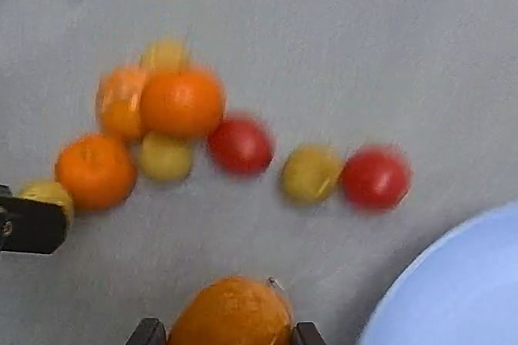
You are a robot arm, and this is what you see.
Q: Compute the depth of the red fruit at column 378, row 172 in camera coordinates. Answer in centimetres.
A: ~25.7 cm
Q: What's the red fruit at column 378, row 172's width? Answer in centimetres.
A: ~3.2 cm
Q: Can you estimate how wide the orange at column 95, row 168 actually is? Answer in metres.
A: ~0.035 m
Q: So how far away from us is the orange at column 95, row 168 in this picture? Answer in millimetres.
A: ~267 mm
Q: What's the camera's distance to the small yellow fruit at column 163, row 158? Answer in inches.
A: ~10.8 in
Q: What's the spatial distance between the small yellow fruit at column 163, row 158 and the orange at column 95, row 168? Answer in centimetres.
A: ~3.3 cm
